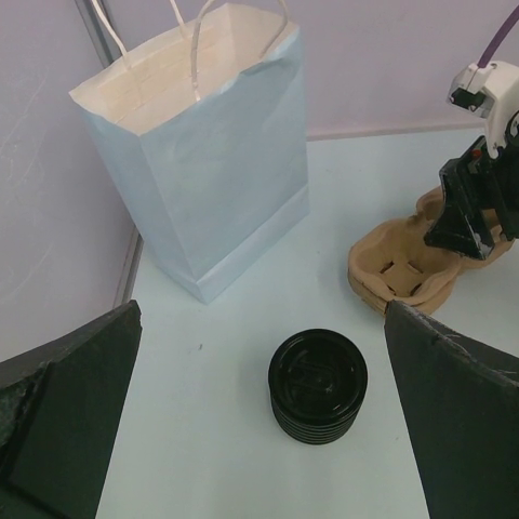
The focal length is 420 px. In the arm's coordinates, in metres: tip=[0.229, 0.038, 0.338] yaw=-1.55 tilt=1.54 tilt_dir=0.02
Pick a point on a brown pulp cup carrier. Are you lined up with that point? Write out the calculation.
Brown pulp cup carrier: at (393, 265)
Spot straight below the gripper: (307, 486)
Gap right in the image ~ 0.119 m
Gap up in the image ~ 0.228 m
Image right, in the arm's axes = (cos(yaw), sin(yaw)) = (cos(-1.55), sin(-1.55)) = (0.021, -1.000)
Image up, in the arm's axes = (-sin(yaw), cos(yaw)) = (1.000, 0.021)
Move = gap right * image right + gap up * image up = 0.119 * (0.021, -1.000) + 0.228 * (1.000, 0.021) = (0.230, -0.114) m
Goal = tip + move = (0.229, 0.038) + (0.230, -0.114) = (0.459, -0.076) m
Distance to move = sqrt(0.230**2 + (-0.114)**2) = 0.257 m
Lined up (within 0.02 m)? 0.257 >= 0.02, so no
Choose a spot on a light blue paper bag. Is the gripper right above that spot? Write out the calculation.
Light blue paper bag: at (198, 135)
Spot straight below the gripper: (307, 486)
Gap right in the image ~ -0.067 m
Gap up in the image ~ 0.238 m
Image right, in the arm's axes = (cos(yaw), sin(yaw)) = (cos(-1.55), sin(-1.55)) = (0.021, -1.000)
Image up, in the arm's axes = (-sin(yaw), cos(yaw)) = (1.000, 0.021)
Move = gap right * image right + gap up * image up = -0.067 * (0.021, -1.000) + 0.238 * (1.000, 0.021) = (0.237, 0.072) m
Goal = tip + move = (0.229, 0.038) + (0.237, 0.072) = (0.466, 0.110) m
Distance to move = sqrt(0.237**2 + 0.072**2) = 0.248 m
Lined up (within 0.02 m)? 0.248 >= 0.02, so no
